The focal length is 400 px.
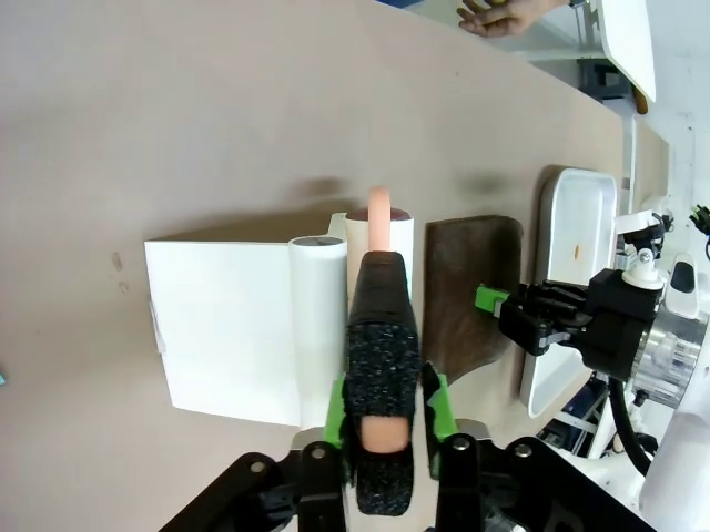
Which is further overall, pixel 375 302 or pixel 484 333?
pixel 484 333

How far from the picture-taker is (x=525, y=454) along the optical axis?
0.098 metres

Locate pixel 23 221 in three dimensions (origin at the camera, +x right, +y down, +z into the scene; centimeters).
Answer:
(-16.7, -2.6, 15.1)

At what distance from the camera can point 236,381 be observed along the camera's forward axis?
0.207m

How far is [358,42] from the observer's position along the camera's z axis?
0.833 ft

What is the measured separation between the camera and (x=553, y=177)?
1.493 feet

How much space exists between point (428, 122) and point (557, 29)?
2681 millimetres

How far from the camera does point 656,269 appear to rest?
0.268m

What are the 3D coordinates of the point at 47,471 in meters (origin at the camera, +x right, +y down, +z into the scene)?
(-0.190, 0.123, 0.172)

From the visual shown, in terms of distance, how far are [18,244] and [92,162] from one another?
5.8 cm

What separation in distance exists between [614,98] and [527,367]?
3.260m

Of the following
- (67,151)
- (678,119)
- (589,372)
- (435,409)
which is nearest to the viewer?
(435,409)

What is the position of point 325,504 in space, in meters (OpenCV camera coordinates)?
(-0.007, 0.053, 0.082)

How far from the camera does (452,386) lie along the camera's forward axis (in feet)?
1.356

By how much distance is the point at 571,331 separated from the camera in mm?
307

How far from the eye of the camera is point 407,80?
28.9 centimetres

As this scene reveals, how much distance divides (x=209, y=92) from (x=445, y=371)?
31.7 centimetres

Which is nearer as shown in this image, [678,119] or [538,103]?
[538,103]

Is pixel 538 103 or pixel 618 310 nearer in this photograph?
pixel 618 310

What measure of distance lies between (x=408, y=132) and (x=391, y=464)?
253mm

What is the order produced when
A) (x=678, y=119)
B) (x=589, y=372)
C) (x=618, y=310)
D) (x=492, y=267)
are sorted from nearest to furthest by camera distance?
1. (x=618, y=310)
2. (x=492, y=267)
3. (x=589, y=372)
4. (x=678, y=119)

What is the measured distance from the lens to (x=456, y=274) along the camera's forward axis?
1.173 ft

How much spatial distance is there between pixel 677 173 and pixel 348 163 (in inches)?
138.43
